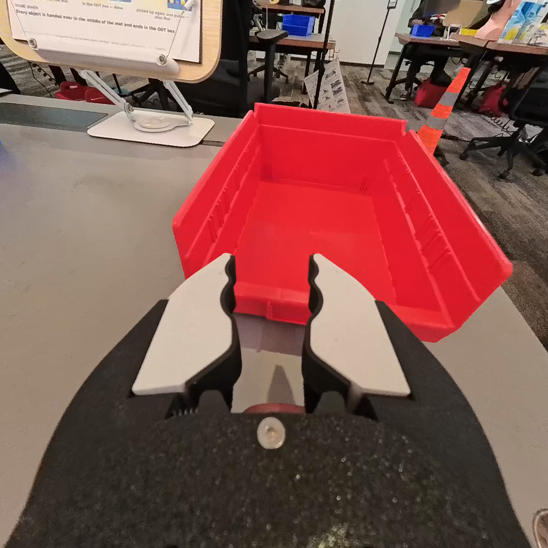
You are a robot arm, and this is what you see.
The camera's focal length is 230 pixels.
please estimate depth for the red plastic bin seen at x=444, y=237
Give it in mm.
191 millimeters

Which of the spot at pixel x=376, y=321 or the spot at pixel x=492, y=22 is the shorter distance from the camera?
the spot at pixel x=376, y=321

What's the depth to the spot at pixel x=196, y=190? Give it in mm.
174 millimeters

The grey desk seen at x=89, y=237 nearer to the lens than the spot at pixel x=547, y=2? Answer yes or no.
yes

